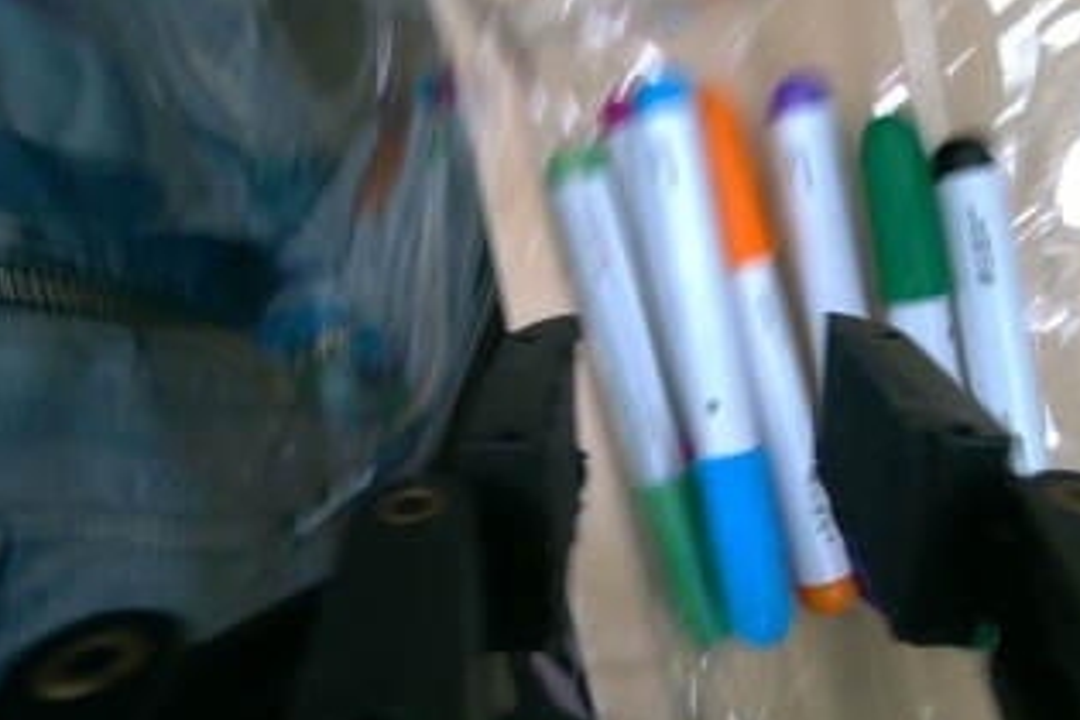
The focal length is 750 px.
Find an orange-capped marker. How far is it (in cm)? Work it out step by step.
Position in the image: (762, 310)
Edge pixels: (708, 86), (831, 610)
Span in the image = √((831 - 708)² + (610 - 86)²) = 538 px
Real span ≈ 13.5 cm
Depth = focal length · real span / span in the image = 750 · 13.5 / 538 = 18.8 cm
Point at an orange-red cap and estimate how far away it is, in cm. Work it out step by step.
Position in the image: (735, 176)
Edge pixels: (712, 86), (751, 260)
Span in the image = √((751 - 712)² + (260 - 86)²) = 178 px
Real span ≈ 4.5 cm
Depth = focal length · real span / span in the image = 750 · 4.5 / 178 = 19.0 cm
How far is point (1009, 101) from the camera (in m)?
0.185
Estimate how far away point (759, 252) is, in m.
0.184
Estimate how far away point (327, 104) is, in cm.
23.8
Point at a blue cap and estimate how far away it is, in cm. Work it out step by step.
Position in the image: (742, 519)
Edge pixels: (728, 458), (767, 646)
Span in the image = √((767 - 728)² + (646 - 458)²) = 192 px
Real span ≈ 4.7 cm
Depth = focal length · real span / span in the image = 750 · 4.7 / 192 = 18.4 cm
